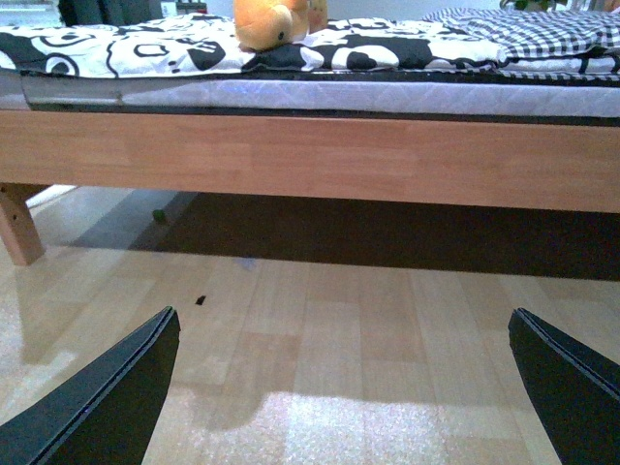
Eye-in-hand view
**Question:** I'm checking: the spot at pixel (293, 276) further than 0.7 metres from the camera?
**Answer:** Yes.

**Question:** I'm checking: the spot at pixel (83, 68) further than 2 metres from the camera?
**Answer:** No.

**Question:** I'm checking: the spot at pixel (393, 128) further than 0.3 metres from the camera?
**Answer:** Yes.

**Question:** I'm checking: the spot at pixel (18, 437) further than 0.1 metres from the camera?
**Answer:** No.

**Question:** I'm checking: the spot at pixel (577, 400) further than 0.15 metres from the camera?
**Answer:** No.

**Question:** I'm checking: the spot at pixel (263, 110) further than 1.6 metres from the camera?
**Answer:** No.

